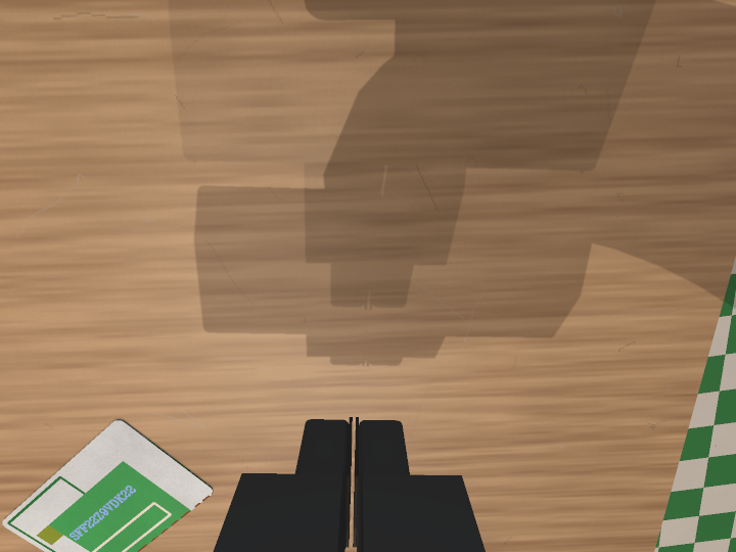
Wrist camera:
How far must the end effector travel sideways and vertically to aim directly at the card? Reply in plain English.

Move 11.1 centimetres to the left and 6.3 centimetres down to align with the card.

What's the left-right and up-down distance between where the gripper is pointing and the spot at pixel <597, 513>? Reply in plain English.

11.6 centimetres to the right and 8.1 centimetres down in the tool frame.

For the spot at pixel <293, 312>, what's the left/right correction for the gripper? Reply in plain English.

My estimate is 2.4 centimetres to the left.

